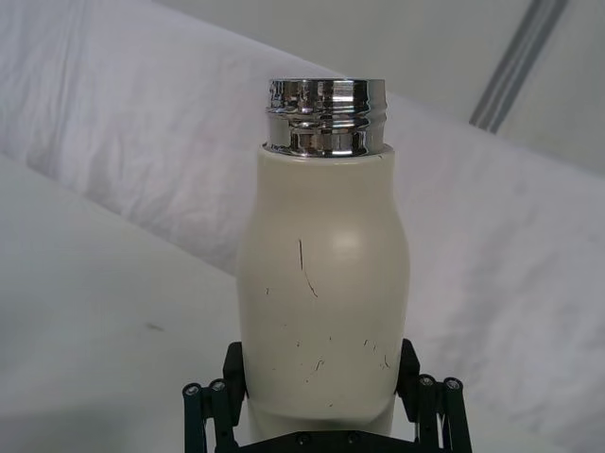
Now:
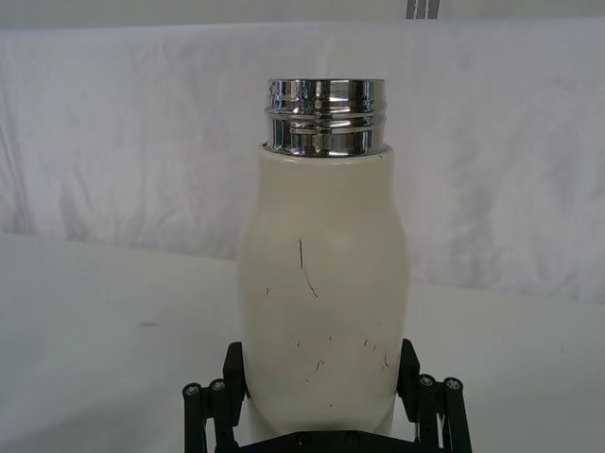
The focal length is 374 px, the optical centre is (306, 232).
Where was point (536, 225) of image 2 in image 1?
[526, 349]
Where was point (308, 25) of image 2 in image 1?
[392, 98]
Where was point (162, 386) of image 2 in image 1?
[157, 401]
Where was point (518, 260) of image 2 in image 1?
[498, 374]
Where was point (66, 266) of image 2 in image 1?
[84, 230]
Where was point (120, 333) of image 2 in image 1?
[126, 327]
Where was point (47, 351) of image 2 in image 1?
[54, 324]
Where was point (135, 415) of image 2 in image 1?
[128, 426]
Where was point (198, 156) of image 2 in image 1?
[243, 170]
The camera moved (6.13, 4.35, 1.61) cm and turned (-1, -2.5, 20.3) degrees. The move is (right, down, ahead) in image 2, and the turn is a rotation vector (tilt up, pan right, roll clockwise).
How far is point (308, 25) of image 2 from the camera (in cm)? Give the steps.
Same point in image 1: (392, 98)
Lens distortion: small
Without the rotation = (392, 98) rotated by (1, 2.5, -20.3) degrees = (356, 65)
Disparity in x = 356 - 308 = 48 px
Pixels from centre = 356 - 306 = 50 px
Depth = (focal length · move right - pixels from centre · move ahead) / disparity = (374 · 6.13 - 50 · 1.61) / 48 = (2292.62 - 80.5) / 48 = 2212.12 / 48 = 46.1 cm
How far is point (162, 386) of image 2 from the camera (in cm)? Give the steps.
Same point in image 1: (157, 401)
Lens distortion: small
Without the rotation = (157, 401) rotated by (1, 2.5, -20.3) degrees = (241, 429)
Disparity in x = 241 - 162 = 79 px
Pixels from centre = 241 - 306 = -65 px
Depth = (focal length · move right - pixels from centre · move ahead) / disparity = (374 · 6.13 - (-65) · 1.61) / 79 = (2292.62 - (-104.65)) / 79 = 2397.27 / 79 = 30.3 cm
